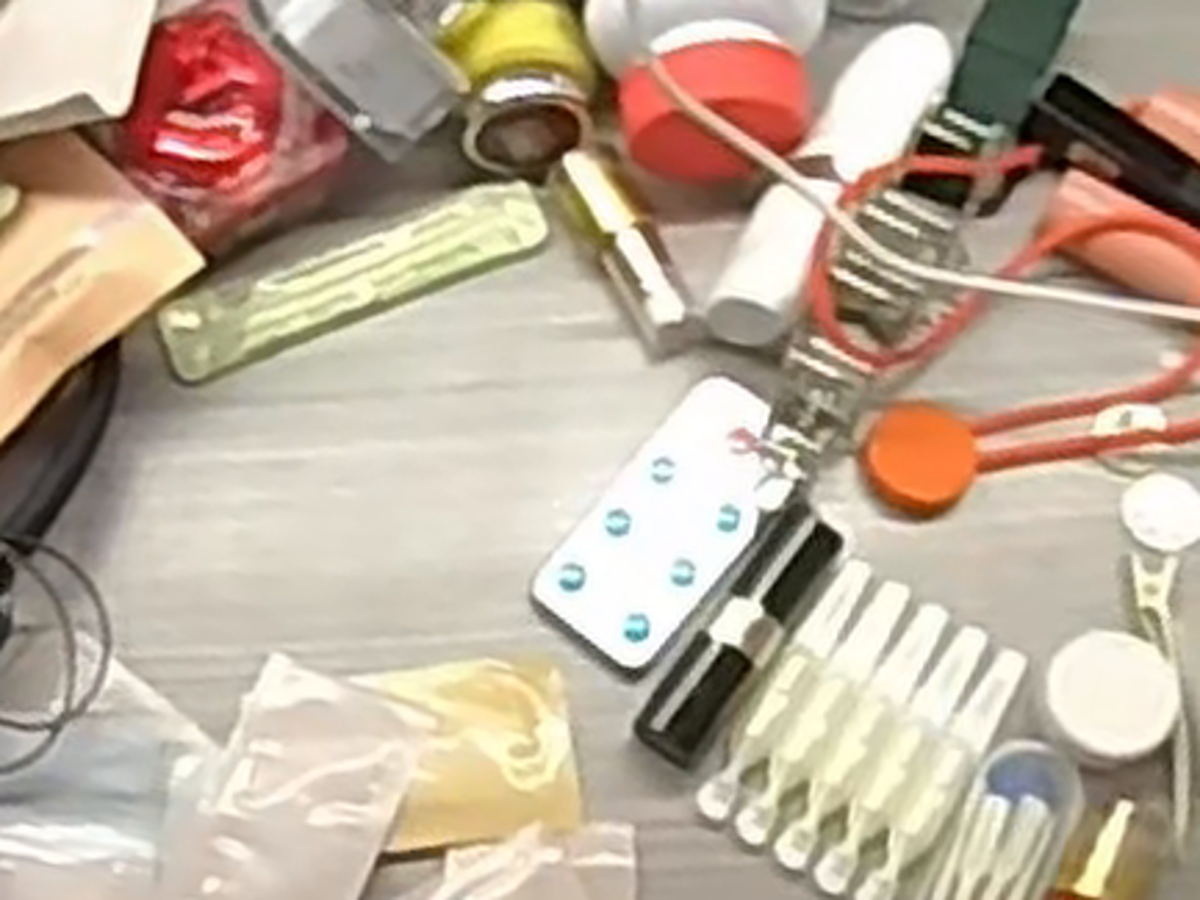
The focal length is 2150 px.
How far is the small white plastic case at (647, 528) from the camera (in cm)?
58.9
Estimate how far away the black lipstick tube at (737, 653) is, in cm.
57.5
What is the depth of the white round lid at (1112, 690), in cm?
56.6
